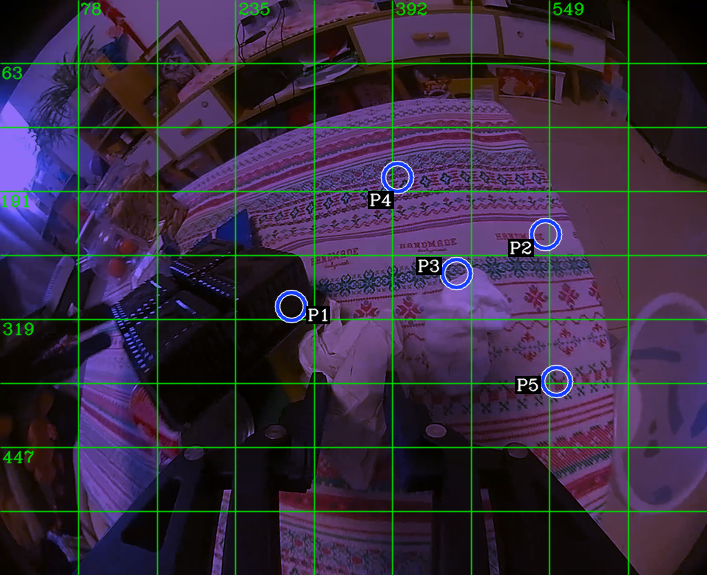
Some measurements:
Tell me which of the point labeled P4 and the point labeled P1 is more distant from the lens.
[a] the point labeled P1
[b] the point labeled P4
b

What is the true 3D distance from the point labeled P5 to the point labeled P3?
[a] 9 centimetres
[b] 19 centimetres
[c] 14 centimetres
a

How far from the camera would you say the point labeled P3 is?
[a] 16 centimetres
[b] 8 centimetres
a

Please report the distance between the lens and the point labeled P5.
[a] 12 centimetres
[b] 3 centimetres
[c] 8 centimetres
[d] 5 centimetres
a

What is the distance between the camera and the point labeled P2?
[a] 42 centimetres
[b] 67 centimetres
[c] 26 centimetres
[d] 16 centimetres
d

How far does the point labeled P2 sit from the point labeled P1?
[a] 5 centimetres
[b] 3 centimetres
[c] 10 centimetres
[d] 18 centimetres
d

